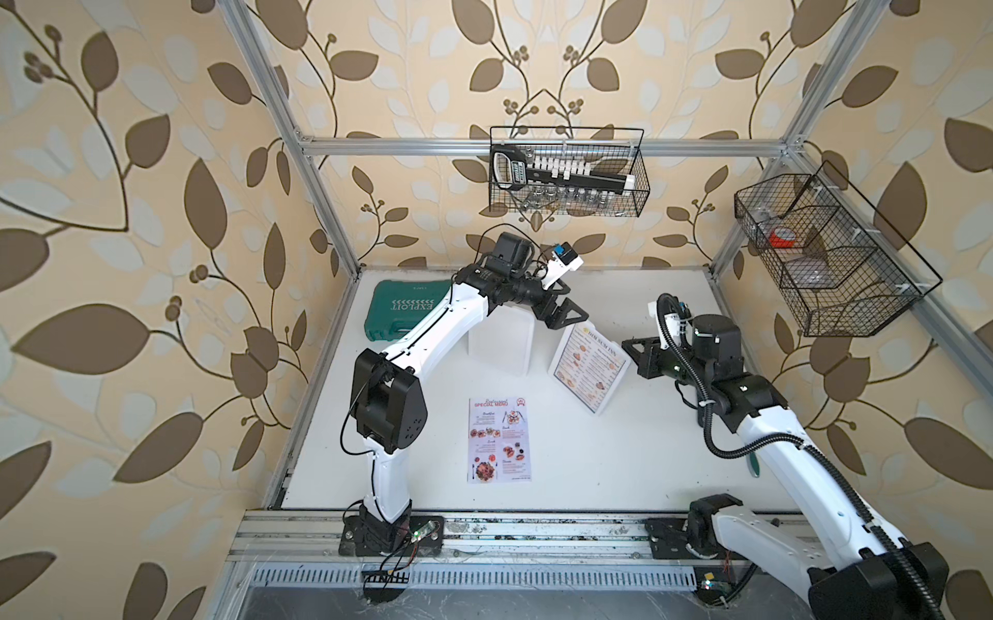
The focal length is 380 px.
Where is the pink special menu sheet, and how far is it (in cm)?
(499, 441), 88.1 cm
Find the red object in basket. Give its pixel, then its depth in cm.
(781, 237), 81.9 cm
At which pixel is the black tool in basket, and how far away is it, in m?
(511, 166), 0.861 m
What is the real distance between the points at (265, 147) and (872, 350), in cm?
131.5
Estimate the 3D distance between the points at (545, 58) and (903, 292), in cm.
78.1
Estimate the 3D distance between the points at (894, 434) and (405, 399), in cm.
84.0
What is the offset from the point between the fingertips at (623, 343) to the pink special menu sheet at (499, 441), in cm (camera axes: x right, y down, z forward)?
-25.7, 23.7, 10.6
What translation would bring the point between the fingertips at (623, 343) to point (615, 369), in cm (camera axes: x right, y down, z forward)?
-0.8, 6.0, 3.6
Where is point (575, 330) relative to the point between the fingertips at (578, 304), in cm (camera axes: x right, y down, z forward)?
0.5, 6.0, 6.7
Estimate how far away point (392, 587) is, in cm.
71.2
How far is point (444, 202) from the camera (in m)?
1.065
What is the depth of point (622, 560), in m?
0.732
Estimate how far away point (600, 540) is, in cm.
75.8
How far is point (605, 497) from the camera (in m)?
0.807
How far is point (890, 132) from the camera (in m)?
0.691
